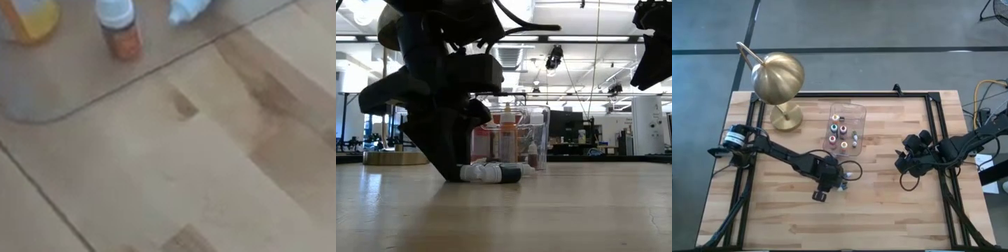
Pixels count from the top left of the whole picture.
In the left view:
The distance from the camera to the point at 213,170 comes out to 277 mm.
As for the point at 58,214 and the point at 91,11, the farther away is the point at 91,11.
The z-distance from the camera to the point at 194,245 is 258 mm.
